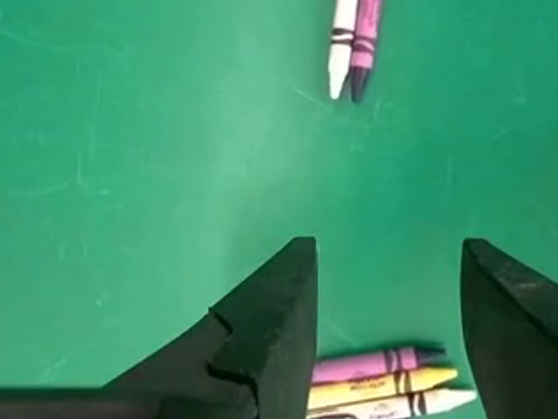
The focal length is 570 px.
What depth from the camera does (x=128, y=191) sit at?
235 millimetres

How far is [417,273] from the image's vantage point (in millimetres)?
222

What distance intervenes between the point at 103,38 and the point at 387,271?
0.145 metres

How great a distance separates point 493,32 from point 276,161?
99 mm

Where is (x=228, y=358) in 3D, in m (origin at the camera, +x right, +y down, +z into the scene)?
(-0.005, 0.016, 0.065)

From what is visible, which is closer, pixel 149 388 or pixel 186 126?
pixel 149 388

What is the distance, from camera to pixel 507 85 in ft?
0.699

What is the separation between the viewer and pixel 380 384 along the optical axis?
0.219 m

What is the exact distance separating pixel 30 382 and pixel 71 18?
14.5cm

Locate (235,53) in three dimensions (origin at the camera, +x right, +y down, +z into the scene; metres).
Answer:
(-0.016, -0.061, 0.226)

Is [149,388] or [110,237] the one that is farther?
[110,237]

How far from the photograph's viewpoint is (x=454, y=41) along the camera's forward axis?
0.704 feet

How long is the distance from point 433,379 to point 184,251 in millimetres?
108

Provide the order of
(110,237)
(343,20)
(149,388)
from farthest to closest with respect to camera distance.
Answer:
(110,237) → (343,20) → (149,388)

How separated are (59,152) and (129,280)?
57mm

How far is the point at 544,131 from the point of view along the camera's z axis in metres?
0.212

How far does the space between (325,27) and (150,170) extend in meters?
0.089

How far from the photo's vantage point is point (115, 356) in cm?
24.0

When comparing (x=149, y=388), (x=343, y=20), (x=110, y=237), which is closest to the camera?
(x=149, y=388)

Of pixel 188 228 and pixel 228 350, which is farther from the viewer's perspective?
pixel 188 228

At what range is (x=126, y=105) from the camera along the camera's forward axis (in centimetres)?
23.3

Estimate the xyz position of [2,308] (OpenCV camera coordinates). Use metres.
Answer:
(-0.108, 0.039, 0.244)

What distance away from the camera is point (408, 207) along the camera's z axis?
221 mm
